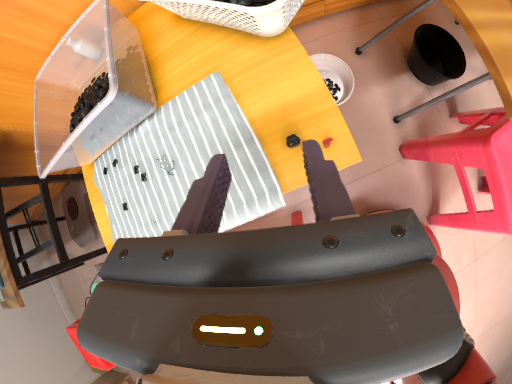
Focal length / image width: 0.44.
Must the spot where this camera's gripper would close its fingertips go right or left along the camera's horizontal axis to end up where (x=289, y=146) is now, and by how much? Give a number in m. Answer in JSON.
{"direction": "right", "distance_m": 0.045}

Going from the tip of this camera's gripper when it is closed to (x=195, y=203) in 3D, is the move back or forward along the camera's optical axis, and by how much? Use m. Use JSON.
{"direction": "back", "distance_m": 0.043}

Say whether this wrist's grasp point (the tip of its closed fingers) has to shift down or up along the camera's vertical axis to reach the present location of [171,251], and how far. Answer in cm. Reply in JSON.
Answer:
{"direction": "down", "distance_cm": 4.2}

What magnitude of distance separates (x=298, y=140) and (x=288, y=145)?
17mm

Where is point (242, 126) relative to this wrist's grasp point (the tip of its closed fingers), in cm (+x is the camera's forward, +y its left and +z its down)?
(20.5, 2.9, -8.5)

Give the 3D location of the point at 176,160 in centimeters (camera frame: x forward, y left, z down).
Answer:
(39.2, 14.6, -5.8)

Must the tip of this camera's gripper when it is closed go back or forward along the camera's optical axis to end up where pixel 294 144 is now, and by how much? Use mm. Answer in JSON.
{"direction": "forward", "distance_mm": 184}

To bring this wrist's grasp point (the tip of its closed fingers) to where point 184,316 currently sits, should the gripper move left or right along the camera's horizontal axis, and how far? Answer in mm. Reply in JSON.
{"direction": "left", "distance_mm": 24}

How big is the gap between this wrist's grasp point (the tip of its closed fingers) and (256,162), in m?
0.207

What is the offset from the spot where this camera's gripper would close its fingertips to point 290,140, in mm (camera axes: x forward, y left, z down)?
(185, -47, -57)

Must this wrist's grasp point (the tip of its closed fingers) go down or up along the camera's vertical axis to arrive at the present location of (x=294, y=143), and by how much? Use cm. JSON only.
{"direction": "up", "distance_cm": 5.2}

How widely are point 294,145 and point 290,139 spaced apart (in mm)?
11

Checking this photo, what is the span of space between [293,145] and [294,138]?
1.1cm

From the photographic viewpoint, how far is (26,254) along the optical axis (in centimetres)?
56.3

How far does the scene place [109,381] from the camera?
121.4cm

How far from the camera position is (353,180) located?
804 millimetres

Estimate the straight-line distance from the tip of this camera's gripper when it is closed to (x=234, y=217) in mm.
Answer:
236

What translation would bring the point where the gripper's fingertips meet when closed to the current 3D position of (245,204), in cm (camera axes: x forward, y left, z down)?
(21.5, 2.4, 4.3)

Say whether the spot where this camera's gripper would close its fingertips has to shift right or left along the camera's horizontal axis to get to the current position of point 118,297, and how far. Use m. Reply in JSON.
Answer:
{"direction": "left", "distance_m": 0.048}

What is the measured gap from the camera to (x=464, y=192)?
448 millimetres
